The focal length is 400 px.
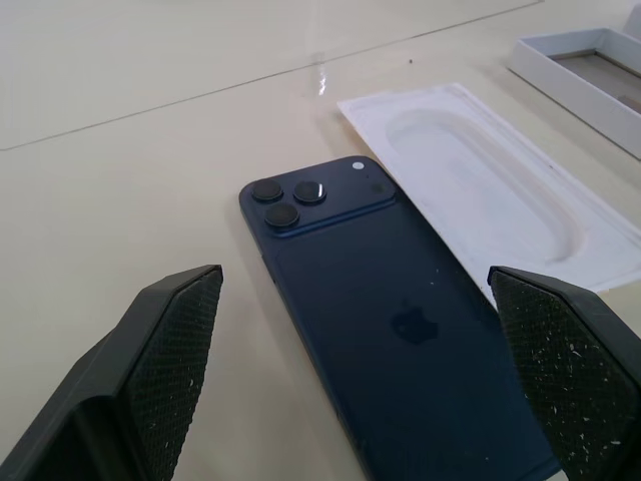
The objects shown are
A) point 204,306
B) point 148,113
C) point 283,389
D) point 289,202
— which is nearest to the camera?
point 204,306

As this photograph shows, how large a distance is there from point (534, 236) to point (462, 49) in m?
0.214

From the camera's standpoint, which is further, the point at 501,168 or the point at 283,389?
the point at 501,168

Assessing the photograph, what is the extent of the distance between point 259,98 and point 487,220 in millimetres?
168

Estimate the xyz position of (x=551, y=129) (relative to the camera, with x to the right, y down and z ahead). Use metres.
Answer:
(0.144, -0.071, 0.244)

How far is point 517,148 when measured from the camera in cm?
22.9

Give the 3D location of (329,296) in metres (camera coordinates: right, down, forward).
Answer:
(0.003, 0.021, 0.155)

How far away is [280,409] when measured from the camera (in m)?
0.132

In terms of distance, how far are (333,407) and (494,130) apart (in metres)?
0.195

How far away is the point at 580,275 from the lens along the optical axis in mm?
166

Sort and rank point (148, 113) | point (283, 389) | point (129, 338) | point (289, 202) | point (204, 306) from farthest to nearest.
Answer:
point (148, 113), point (289, 202), point (283, 389), point (204, 306), point (129, 338)

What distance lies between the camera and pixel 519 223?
18.8 cm

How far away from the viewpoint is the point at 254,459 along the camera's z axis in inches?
4.73

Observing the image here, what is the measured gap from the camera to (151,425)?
64 millimetres

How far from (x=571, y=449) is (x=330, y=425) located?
0.076 metres

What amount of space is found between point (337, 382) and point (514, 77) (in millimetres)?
273

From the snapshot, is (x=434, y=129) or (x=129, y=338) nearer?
(x=129, y=338)

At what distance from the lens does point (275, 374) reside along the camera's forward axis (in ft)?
0.458

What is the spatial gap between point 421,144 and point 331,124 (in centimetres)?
5.7

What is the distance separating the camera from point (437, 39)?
1.110 ft

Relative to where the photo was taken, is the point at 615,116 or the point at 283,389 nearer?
the point at 283,389

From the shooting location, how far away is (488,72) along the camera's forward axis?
29.7 centimetres

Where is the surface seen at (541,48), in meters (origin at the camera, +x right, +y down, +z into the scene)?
(0.170, -0.151, 0.300)
